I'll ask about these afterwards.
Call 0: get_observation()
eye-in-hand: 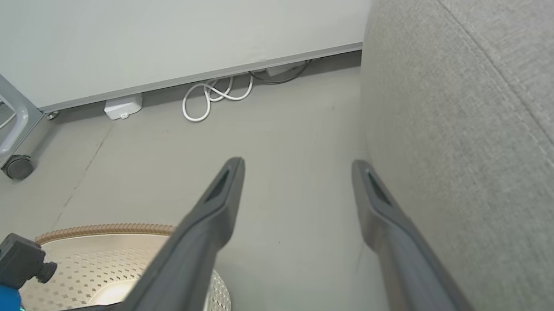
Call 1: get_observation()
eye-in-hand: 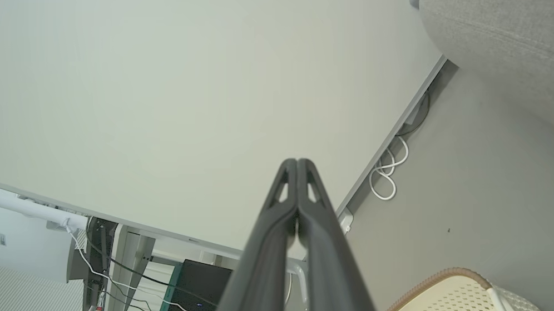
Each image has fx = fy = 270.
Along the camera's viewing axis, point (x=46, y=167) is 0.830 m out.
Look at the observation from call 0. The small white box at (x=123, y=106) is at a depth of 0.784 m.
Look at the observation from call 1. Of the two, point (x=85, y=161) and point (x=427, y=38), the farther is point (x=85, y=161).
